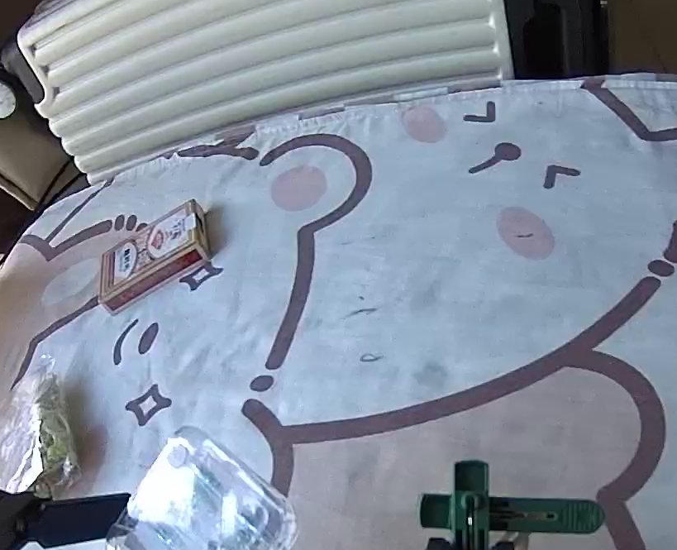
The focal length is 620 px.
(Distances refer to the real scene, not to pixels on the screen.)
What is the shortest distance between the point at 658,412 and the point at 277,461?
190mm

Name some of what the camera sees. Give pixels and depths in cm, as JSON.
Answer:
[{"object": "green clip", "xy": [475, 523], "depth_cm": 12.9}]

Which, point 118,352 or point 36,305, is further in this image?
point 36,305

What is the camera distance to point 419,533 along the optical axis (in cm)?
25.5

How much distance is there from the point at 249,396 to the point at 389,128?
22.5cm

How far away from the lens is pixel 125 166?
57.0cm

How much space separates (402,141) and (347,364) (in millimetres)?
186

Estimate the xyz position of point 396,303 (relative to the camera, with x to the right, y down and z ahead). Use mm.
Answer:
(32, 16, 346)

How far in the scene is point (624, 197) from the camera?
13.58 inches

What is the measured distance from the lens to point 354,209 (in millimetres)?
414

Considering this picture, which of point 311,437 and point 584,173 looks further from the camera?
point 584,173

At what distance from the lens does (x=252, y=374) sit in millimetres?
351

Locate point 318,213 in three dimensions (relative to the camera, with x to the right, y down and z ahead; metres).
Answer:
(-0.014, -0.042, 0.424)

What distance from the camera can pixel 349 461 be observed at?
291 mm

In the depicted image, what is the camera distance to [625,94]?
1.313 ft

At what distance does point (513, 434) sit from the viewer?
0.886 ft

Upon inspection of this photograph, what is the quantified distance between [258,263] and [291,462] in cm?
15.1

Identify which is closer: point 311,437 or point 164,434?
point 311,437
